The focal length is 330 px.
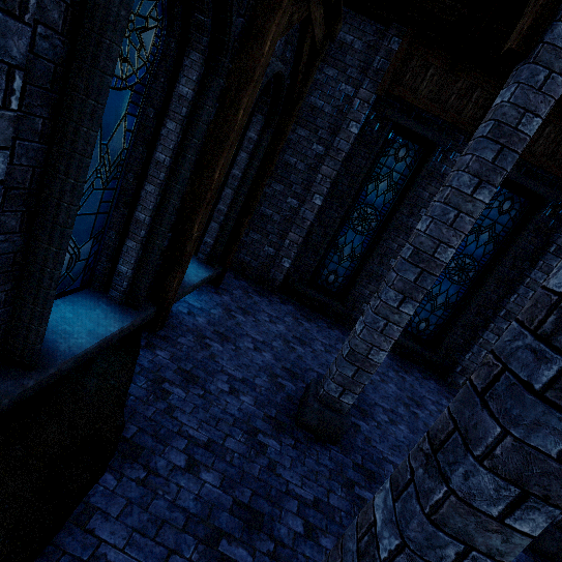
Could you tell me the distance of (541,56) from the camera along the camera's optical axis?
3.54 meters

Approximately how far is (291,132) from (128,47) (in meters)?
5.90

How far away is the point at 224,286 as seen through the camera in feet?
28.2

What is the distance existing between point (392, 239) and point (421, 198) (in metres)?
1.27

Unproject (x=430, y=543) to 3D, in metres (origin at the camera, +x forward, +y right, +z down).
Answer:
(1.63, 0.74, 1.31)

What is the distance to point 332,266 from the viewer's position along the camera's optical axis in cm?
979

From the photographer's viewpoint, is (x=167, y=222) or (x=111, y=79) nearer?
(x=111, y=79)

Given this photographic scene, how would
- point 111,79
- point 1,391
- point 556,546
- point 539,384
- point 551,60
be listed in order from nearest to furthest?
point 539,384 → point 111,79 → point 1,391 → point 551,60 → point 556,546

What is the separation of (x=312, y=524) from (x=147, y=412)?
234 centimetres

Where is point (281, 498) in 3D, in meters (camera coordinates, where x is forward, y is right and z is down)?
(3.86, 0.00, 2.56)

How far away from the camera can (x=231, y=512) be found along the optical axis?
345cm

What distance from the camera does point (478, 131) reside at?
403cm

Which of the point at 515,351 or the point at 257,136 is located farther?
the point at 257,136

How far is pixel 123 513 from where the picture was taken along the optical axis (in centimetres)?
300

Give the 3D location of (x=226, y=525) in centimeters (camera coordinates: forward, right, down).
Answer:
(331, -55, 247)

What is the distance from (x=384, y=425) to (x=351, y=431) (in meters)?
0.97

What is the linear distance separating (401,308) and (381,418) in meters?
3.01

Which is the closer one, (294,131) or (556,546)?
(556,546)

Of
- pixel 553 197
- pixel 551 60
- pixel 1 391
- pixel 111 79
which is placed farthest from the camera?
pixel 553 197

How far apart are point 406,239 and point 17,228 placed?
333 inches

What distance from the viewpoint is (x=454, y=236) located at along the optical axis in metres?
4.10

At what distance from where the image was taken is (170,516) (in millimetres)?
3150

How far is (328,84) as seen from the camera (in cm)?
826
